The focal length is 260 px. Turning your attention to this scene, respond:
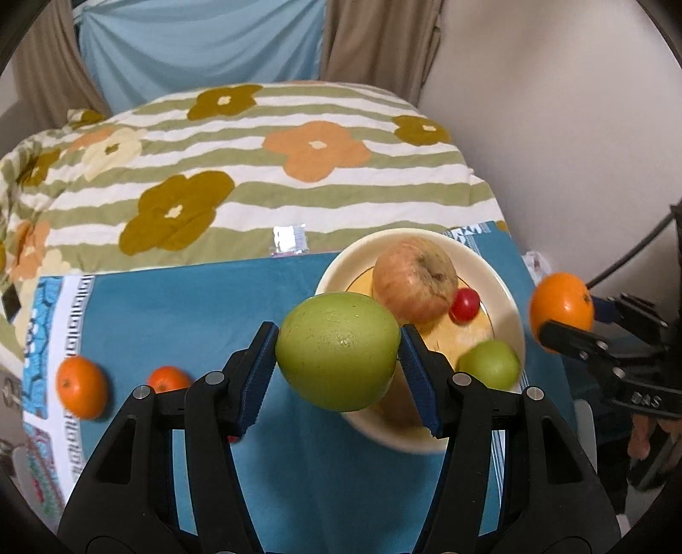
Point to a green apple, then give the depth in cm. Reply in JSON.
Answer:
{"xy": [337, 352], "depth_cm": 8.9}

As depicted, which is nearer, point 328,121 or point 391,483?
point 391,483

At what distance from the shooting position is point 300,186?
0.58 m

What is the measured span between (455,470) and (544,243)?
0.87 m

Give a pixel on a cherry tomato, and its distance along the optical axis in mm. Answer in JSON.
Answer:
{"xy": [465, 305], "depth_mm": 216}

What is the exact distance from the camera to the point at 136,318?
0.19 meters

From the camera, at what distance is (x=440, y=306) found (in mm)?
179

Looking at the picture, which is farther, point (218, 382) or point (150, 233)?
point (150, 233)

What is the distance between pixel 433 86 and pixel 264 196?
1033mm

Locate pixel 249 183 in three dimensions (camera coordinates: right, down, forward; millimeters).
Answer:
(-204, -177, 557)

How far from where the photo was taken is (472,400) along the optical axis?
0.06 meters

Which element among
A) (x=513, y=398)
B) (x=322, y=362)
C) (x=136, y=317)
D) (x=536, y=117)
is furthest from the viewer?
(x=536, y=117)

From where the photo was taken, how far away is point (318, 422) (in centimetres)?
17.4

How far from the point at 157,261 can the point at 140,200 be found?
0.23 meters

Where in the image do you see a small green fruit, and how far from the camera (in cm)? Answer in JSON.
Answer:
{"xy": [490, 365], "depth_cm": 16.4}

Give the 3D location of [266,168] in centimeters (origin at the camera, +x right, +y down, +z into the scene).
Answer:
(-17.6, -22.3, 59.1)

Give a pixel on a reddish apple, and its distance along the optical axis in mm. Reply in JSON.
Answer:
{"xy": [414, 279], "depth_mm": 177}

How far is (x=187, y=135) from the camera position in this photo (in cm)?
65.7

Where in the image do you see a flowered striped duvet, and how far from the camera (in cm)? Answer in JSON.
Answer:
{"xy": [256, 171], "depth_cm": 58.3}

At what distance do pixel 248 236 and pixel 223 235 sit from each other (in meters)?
0.05

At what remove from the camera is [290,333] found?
9.9 cm

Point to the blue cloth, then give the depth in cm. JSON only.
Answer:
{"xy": [192, 307], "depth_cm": 21.1}

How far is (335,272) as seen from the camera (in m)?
0.21
